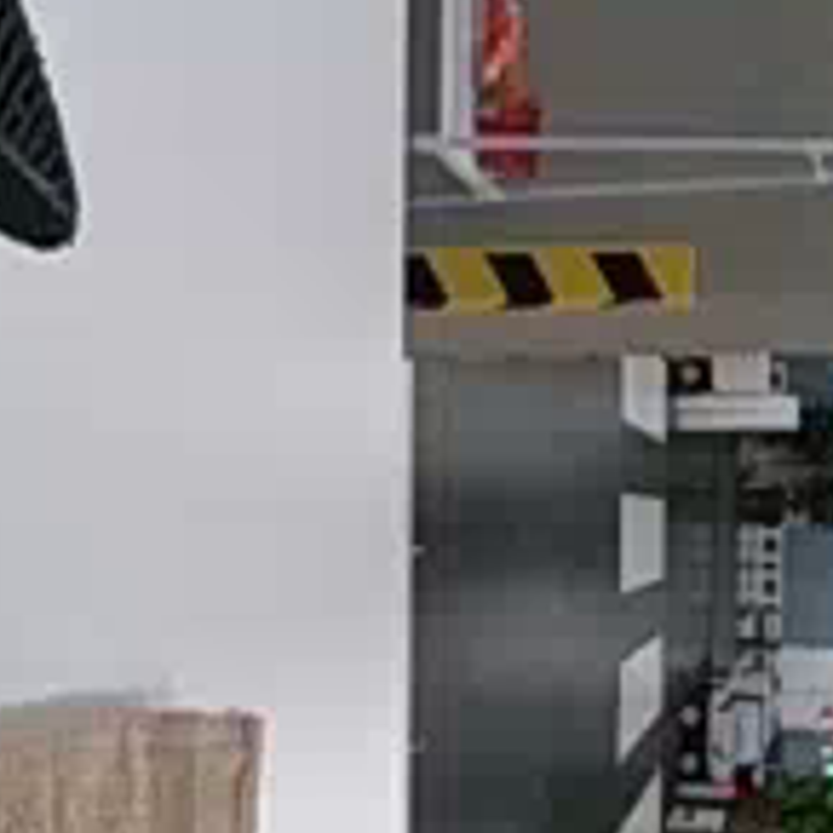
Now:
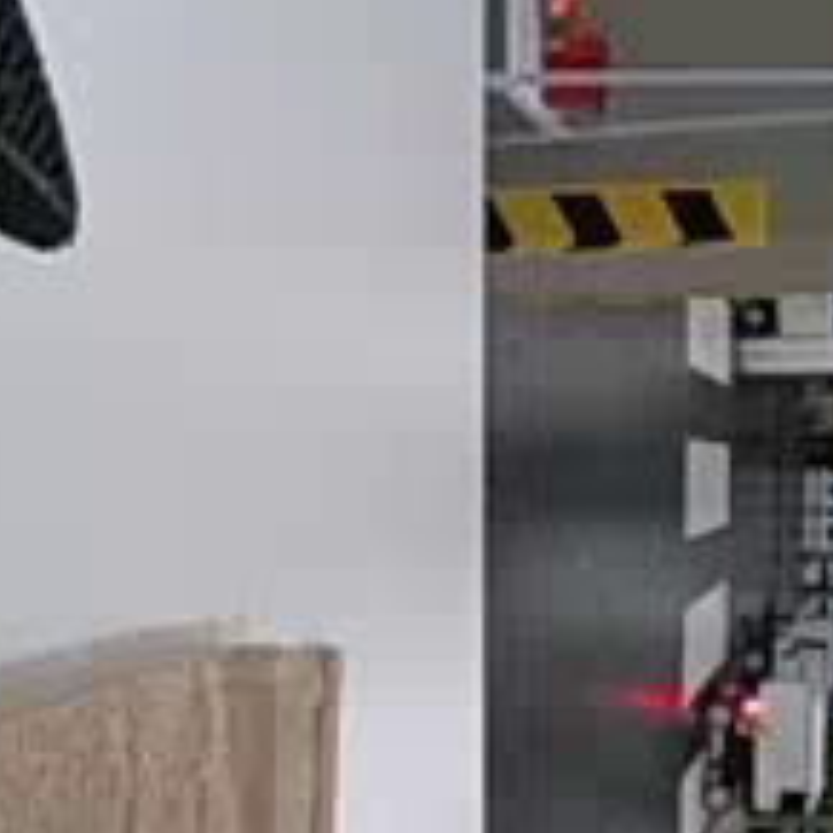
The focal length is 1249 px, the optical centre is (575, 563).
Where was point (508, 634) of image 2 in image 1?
[442, 688]
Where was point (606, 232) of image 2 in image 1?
[538, 291]
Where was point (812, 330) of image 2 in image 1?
[746, 387]
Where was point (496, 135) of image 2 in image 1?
[425, 196]
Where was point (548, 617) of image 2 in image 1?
[481, 666]
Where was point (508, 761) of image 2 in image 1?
[442, 816]
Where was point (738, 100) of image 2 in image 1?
[666, 167]
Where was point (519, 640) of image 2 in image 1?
[454, 694]
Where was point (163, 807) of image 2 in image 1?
out of view
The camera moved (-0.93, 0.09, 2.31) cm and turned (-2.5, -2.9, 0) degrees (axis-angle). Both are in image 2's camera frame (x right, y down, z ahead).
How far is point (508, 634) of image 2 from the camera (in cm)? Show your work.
In image 1: (442, 688)
Lens distortion: small
With the camera's turn undone = (442, 688) rotated by (2.5, 2.9, 0) degrees = (506, 633)
Parallax in x = 506 − 508 = -2 px, too small to triangulate
Estimated depth ≈ 354.9 cm
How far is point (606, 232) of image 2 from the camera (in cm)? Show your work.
In image 1: (538, 291)
Lens distortion: small
With the camera's turn undone = (538, 291) rotated by (2.5, 2.9, 0) degrees = (601, 233)
Parallax in x = 601 − 606 = -5 px, too small to triangulate
Estimated depth ≈ 213.6 cm
